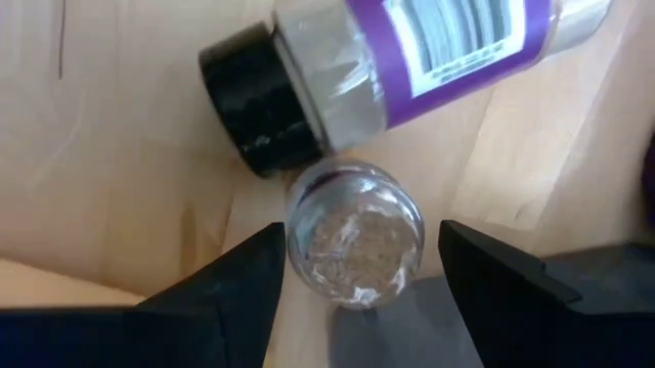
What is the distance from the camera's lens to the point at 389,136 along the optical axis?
137 millimetres

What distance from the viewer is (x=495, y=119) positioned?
0.140m

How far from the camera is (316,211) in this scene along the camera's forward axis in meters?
0.087

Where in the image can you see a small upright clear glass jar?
(352, 237)

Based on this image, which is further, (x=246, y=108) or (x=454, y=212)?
(x=454, y=212)

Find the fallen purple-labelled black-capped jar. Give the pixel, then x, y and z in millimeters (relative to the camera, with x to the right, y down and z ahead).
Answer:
[410,61], at (21, -31, 84)

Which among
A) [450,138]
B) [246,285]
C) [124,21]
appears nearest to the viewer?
[246,285]

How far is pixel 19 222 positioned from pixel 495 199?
0.200 metres

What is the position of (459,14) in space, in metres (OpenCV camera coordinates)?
(0.033, -0.043, 0.083)

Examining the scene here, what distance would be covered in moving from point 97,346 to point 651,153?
21.3 cm

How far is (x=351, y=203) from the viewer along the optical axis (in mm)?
85

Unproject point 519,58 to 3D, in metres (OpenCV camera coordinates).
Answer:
(0.054, -0.035, 0.092)

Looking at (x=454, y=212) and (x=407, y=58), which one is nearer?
(x=407, y=58)

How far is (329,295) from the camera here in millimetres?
88

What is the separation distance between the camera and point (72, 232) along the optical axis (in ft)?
0.434

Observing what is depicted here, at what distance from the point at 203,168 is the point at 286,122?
60 mm

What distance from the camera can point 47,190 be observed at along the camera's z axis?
0.416 feet

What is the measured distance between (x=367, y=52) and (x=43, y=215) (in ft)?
0.453

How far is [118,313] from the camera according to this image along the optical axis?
3.8 cm
